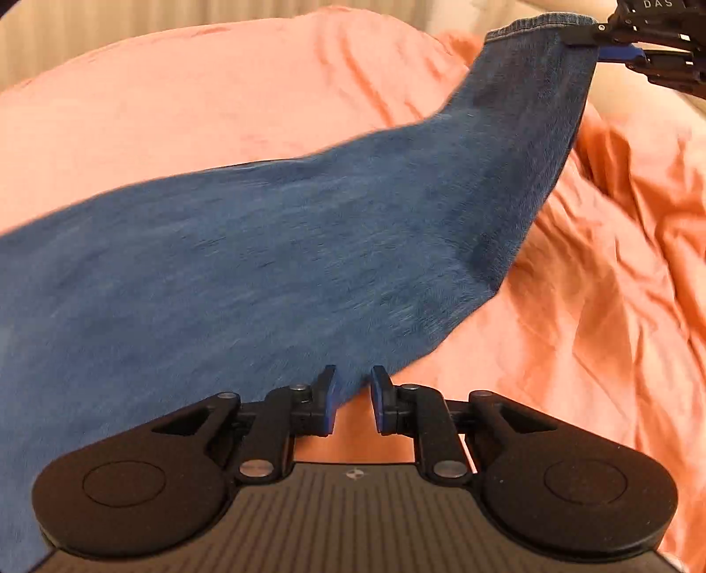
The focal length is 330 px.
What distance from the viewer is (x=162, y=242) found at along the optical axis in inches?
7.55

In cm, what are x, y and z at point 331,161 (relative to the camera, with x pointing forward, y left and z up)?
(27.2, 1.9, 12.0)

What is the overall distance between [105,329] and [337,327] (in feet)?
0.454

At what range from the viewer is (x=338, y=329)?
19.1 centimetres

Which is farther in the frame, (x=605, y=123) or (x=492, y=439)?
(x=605, y=123)

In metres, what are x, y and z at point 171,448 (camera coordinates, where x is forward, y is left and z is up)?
(0.062, 0.042, -0.034)

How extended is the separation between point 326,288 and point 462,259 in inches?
4.25

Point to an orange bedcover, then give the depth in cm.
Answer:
(596,309), 25.0 cm

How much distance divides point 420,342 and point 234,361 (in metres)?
0.111

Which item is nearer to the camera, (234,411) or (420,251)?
(234,411)

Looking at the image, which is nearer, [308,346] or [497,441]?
[497,441]

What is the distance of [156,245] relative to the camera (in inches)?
7.46

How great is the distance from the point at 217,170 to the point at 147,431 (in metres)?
0.230

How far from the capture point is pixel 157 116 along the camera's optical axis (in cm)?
29.1

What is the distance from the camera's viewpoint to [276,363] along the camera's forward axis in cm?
16.9

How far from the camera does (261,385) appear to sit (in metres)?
0.157

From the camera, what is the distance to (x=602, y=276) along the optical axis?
272 mm

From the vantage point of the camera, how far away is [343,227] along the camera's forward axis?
232mm
